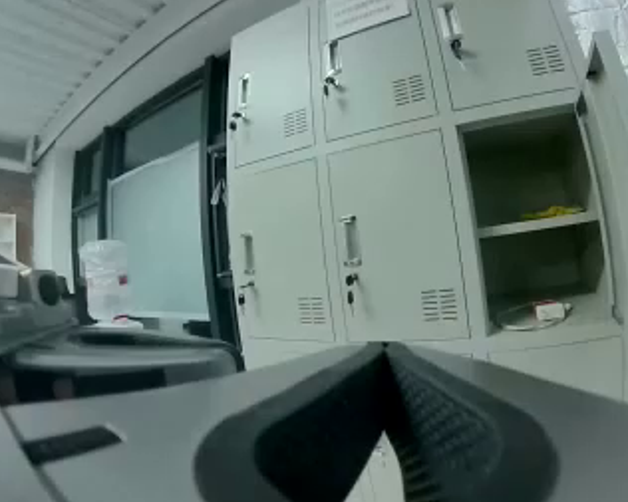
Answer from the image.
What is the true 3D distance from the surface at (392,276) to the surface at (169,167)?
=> 239.4cm
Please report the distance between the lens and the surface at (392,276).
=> 60.0cm
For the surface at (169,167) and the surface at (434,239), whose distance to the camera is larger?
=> The surface at (169,167)
